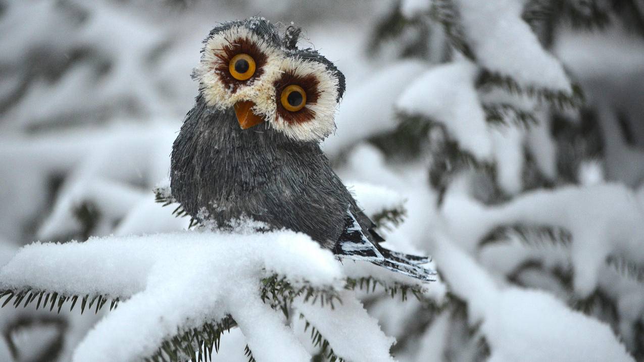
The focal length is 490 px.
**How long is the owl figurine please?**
16.0 cm

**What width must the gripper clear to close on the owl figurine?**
9.8 cm

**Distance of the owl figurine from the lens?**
24.5 cm

